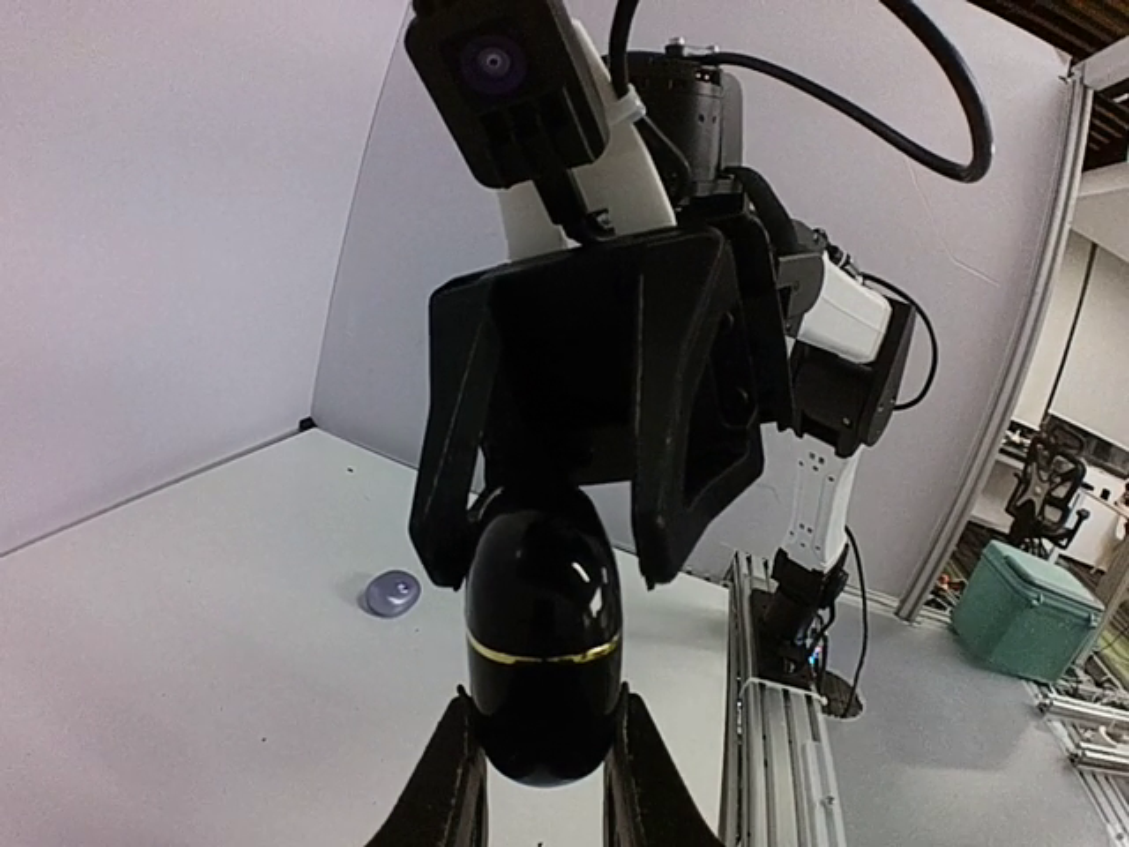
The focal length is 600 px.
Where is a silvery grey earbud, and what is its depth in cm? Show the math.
Pixel: (392, 593)
Opposite edges: (373, 577), (407, 611)
Size in pixels = sqrt((407 - 373)^2 + (611 - 577)^2) = 48 px
Physical size: about 4.9 cm
Distance from the camera = focal length * physical size / size in pixels = 600 * 4.9 / 48 = 61.2 cm
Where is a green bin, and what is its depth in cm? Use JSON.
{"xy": [1032, 609], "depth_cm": 65.8}
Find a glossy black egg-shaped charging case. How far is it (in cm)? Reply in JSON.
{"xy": [544, 636], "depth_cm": 7.1}
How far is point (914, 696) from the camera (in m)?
0.618
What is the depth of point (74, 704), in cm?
32.2
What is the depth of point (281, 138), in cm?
67.7
